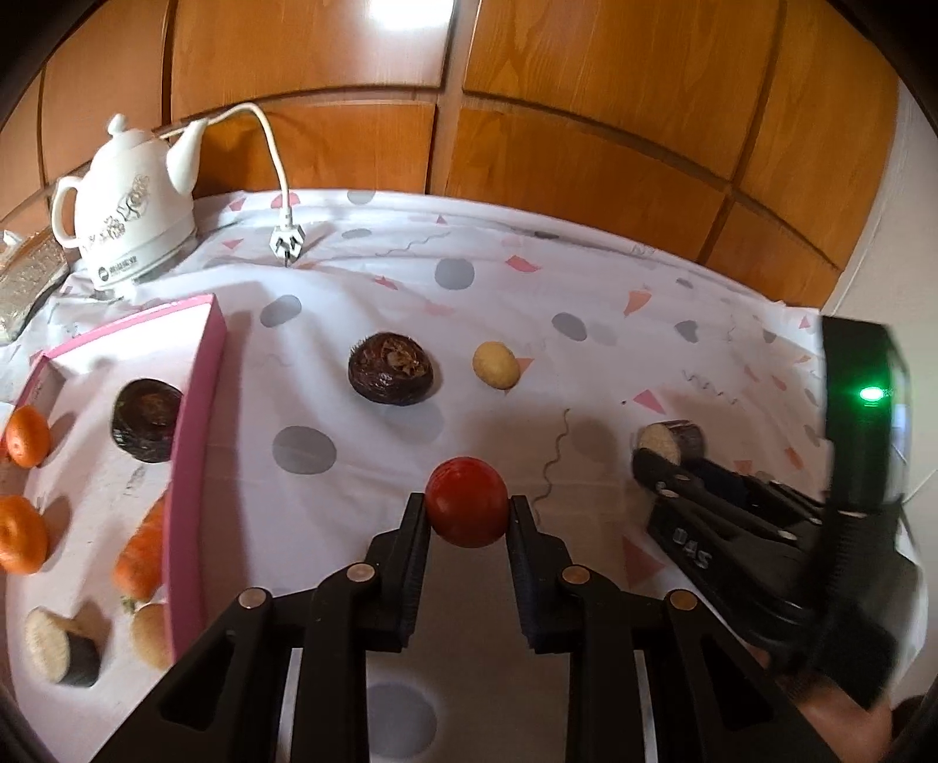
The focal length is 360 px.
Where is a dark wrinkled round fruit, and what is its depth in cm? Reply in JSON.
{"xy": [388, 369], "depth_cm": 17.6}
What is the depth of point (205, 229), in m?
0.313
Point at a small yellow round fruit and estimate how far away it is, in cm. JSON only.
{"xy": [496, 367], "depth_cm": 20.1}
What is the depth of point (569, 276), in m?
0.280
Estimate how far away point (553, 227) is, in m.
0.379
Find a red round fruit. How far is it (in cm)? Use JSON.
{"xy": [464, 496], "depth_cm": 10.4}
